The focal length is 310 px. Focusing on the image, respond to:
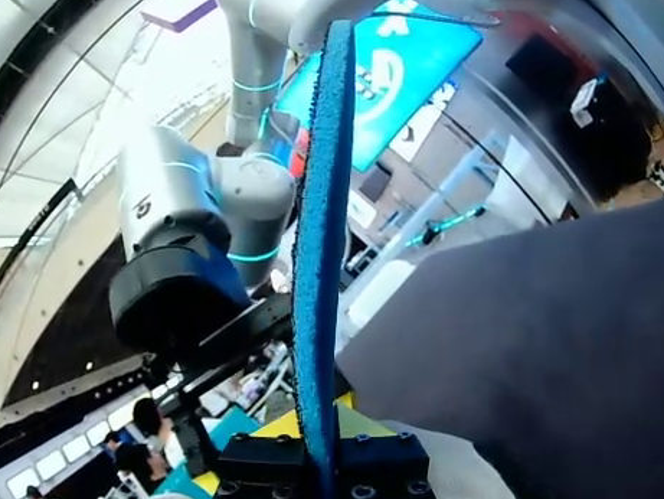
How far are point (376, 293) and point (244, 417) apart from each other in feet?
2.925

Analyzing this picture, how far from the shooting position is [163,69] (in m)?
3.896

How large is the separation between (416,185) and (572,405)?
4.912 meters

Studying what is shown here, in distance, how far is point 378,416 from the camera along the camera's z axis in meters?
0.368

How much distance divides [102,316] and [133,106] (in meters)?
4.569

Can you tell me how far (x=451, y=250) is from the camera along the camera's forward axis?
748 mm

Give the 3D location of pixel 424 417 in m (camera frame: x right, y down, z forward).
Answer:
(0.101, 0.176, 0.279)

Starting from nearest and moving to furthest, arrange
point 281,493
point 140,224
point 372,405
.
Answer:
point 281,493, point 140,224, point 372,405

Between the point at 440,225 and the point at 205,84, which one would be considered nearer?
the point at 440,225

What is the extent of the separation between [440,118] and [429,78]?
2.314 meters

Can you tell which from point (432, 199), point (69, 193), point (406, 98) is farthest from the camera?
point (69, 193)

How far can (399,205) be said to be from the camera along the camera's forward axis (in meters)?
5.665

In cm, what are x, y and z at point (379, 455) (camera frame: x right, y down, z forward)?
(1.3, 5.3, 6.6)

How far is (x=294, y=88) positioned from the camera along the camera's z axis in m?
1.507

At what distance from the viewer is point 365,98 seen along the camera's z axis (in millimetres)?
1448

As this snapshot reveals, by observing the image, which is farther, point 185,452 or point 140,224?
point 140,224

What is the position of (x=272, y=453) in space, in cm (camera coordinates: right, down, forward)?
(-1.5, 5.1, 6.3)

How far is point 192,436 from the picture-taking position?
6.21 inches

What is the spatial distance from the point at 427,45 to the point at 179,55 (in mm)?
4533

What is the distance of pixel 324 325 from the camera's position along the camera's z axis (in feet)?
0.224

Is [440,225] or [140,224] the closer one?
[140,224]

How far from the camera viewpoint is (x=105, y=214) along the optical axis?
479.2cm

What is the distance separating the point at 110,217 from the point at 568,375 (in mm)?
6563
